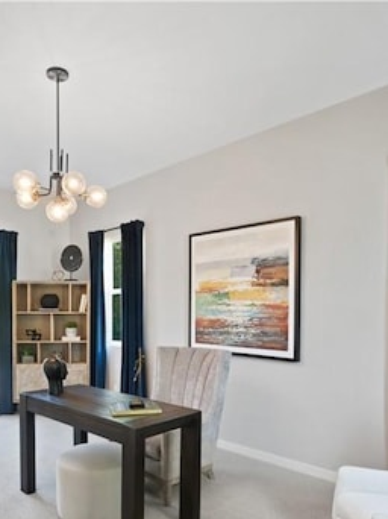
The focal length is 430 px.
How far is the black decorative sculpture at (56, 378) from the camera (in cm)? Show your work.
Edge pixels: (50, 356), (61, 395)
Physical span ≈ 29.2 cm
Span in the image = √((61 − 50)² + (395 − 356)²) = 41 px
Depth = focal length × physical span ÷ span in the image = 430 × 29.2 ÷ 41 = 306.2 cm
